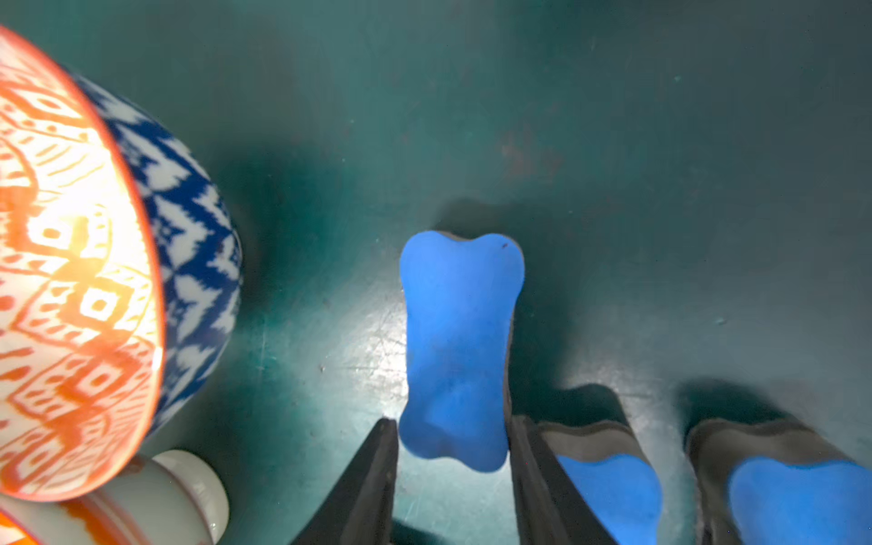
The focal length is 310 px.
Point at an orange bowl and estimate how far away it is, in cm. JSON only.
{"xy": [80, 279], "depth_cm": 11.5}
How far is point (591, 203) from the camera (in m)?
0.103
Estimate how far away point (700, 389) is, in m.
0.102
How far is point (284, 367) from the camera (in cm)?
13.3
